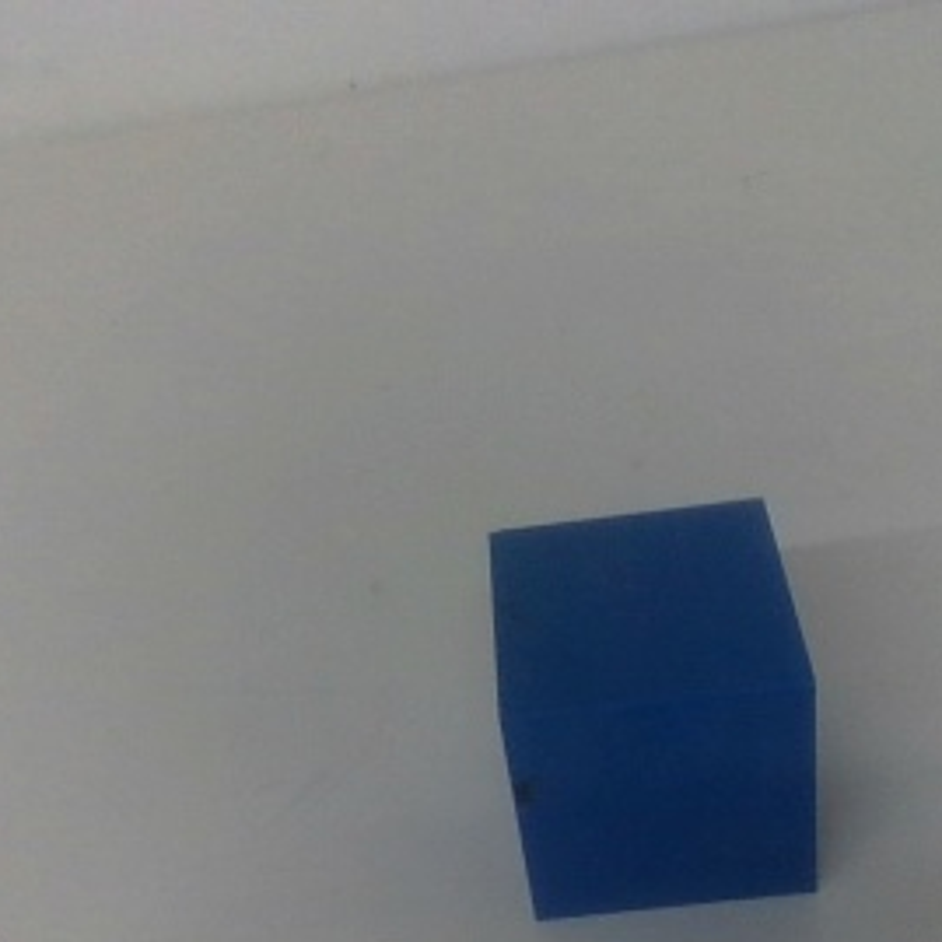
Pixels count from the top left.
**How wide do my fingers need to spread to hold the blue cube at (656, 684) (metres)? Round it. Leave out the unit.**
0.05

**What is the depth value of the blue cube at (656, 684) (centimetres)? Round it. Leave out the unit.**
23

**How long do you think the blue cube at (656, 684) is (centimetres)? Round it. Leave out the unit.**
6

